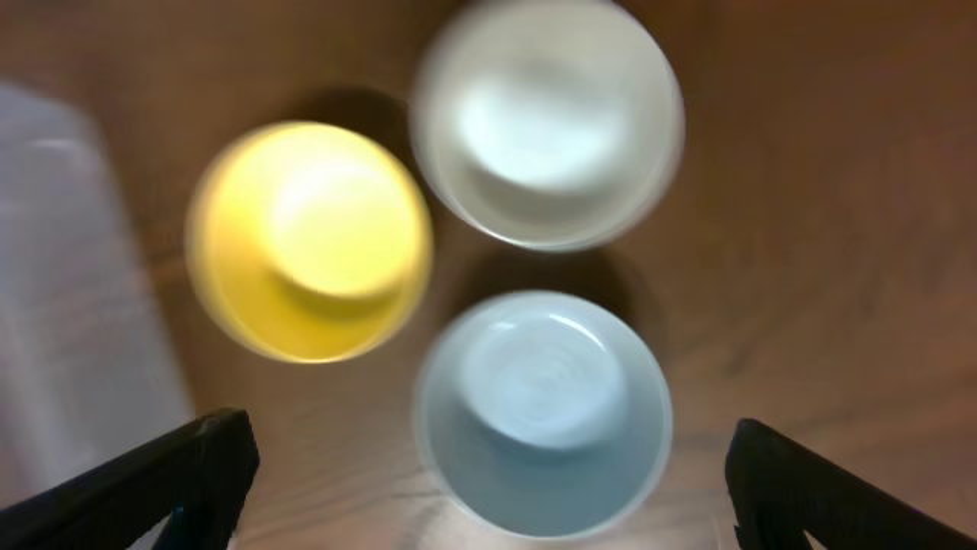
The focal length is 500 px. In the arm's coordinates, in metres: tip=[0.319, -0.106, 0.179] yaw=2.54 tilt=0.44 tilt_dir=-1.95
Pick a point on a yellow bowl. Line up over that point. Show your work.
Yellow bowl: at (310, 222)
Spot straight below the gripper: (519, 336)
Error right in the picture: about -0.122 m
Error up in the picture: about 0.065 m
Picture right, in the arm's axes = (cos(yaw), sin(yaw)) = (cos(2.54), sin(2.54)) = (-0.824, 0.566)
Picture up, in the arm's axes = (-sin(yaw), cos(yaw)) = (-0.566, -0.824)
Move = error right * picture right + error up * picture up = -0.122 * (-0.824, 0.566) + 0.065 * (-0.566, -0.824) = (0.064, -0.123) m
Target = tip + move = (0.319, -0.106) + (0.064, -0.123) = (0.383, -0.229) m
Length of the move = sqrt(0.064^2 + (-0.123)^2) = 0.139 m
Lined up to begin with (within 0.02 m)? 0.139 >= 0.02, so no
